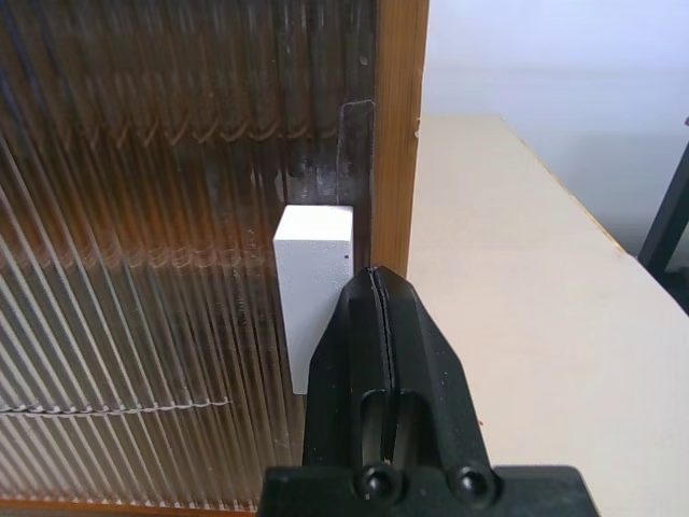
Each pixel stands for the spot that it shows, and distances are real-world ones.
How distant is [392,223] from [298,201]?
2.4cm

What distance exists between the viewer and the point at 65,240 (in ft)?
0.374

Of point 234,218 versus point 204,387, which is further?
point 204,387

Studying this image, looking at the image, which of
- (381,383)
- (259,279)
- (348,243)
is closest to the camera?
(381,383)

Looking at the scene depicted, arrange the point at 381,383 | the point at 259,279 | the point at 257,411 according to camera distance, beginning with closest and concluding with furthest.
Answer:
the point at 381,383
the point at 259,279
the point at 257,411

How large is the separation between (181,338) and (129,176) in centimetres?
5.5

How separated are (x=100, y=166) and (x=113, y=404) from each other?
94 mm

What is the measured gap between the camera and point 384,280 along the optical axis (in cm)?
9.1

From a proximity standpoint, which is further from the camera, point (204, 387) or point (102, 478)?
point (102, 478)

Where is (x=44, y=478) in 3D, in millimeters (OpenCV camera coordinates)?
(-136, 103, 194)

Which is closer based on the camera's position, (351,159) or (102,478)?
(351,159)

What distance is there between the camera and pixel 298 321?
102mm

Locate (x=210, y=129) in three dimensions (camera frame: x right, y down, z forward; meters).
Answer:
(-0.032, -0.032, 0.104)

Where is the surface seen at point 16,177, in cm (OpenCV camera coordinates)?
(-8.2, -2.0, 10.6)

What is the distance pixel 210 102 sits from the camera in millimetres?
105

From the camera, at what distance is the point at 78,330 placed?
5.20 inches

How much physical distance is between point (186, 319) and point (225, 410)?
0.144 feet

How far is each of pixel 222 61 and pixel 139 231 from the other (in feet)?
0.160

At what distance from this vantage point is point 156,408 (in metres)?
0.152

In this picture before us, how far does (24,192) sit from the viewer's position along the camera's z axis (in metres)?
0.106

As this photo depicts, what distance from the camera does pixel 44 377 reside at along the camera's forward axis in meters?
0.149

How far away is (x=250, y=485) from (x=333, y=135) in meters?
0.163

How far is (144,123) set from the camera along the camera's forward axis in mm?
107
